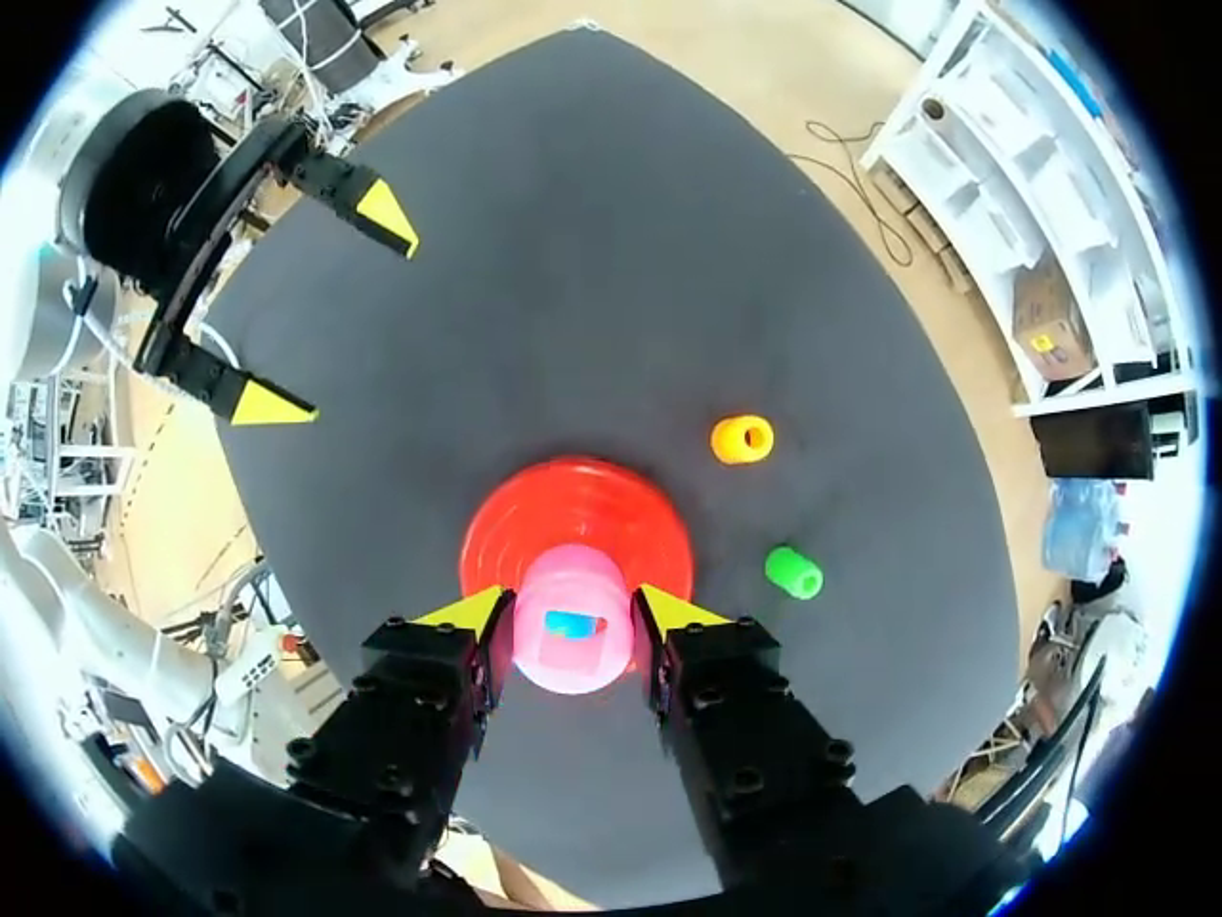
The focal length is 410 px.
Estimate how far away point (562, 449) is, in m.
0.295
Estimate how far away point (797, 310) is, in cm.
27.9
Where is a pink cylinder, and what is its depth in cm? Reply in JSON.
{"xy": [592, 593], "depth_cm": 10.2}
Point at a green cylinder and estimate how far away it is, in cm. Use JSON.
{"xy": [791, 572], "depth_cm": 23.9}
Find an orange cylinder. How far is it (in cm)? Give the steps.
Position in the image: (745, 438)
Endpoints: (742, 415), (742, 463)
Apparent size = 463 - 415 = 48 px
Actual size: about 3.0 cm
Distance = focal length * actual size / apparent size = 410 * 3.0 / 48 = 25.6 cm
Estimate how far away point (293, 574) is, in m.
0.318
